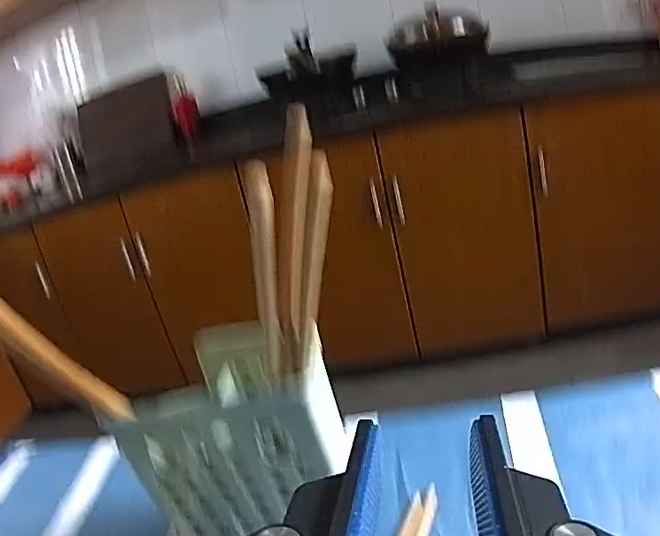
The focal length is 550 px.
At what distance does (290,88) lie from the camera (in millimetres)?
1573

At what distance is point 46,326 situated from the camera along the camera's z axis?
1772 mm

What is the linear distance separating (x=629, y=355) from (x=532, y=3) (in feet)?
4.071

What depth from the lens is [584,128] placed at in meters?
1.277

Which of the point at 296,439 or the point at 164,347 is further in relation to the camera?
the point at 164,347

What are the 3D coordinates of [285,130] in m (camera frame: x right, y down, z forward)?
(-0.131, -0.383, 1.503)

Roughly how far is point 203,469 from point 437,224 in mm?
1221

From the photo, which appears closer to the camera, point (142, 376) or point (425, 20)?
point (425, 20)

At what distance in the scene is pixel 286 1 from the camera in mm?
1806

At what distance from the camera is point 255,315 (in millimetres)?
1626

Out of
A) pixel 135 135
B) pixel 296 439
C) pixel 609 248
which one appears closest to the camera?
pixel 296 439

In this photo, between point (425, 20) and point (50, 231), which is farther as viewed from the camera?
point (50, 231)

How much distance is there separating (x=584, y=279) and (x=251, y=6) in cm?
147.6

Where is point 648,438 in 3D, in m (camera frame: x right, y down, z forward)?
(0.235, 0.128, 0.344)

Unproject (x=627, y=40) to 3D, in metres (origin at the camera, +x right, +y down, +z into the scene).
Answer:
(1.039, -0.853, 1.651)

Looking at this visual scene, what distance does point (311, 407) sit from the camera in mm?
274

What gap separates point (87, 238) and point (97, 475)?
50.56 inches

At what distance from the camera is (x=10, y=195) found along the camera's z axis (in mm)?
2014

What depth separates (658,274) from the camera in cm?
139.4

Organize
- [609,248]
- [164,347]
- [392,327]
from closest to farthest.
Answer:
[609,248]
[392,327]
[164,347]

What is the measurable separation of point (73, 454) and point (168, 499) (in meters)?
0.268

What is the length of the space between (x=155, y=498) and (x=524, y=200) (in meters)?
1.276

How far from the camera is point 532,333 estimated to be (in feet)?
5.029
